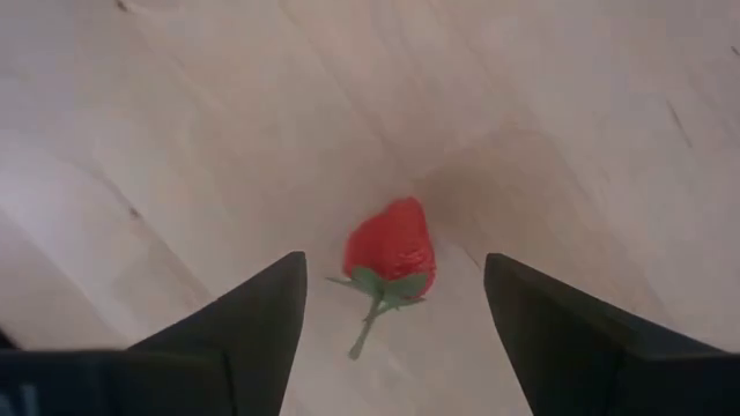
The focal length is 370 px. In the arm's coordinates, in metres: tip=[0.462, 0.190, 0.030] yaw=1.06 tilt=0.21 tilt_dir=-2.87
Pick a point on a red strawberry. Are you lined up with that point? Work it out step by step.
Red strawberry: pixel (391, 251)
Spot straight below the gripper: (406, 266)
Error right in the image ~ -0.005 m
Error up in the image ~ 0.004 m
Image right, in the arm's axes = (cos(yaw), sin(yaw)) = (cos(1.06), sin(1.06)) = (0.489, 0.872)
Image up, in the arm's axes = (-sin(yaw), cos(yaw)) = (-0.872, 0.489)
Move = error right * image right + error up * image up = -0.005 * (0.489, 0.872) + 0.004 * (-0.872, 0.489) = (-0.006, -0.002) m
New position = tip + move = (0.462, 0.190) + (-0.006, -0.002) = (0.456, 0.188) m
Distance to move = sqrt((-0.006)**2 + (-0.002)**2) = 0.006 m
Lined up (within 0.02 m)? 0.006 < 0.02, so yes
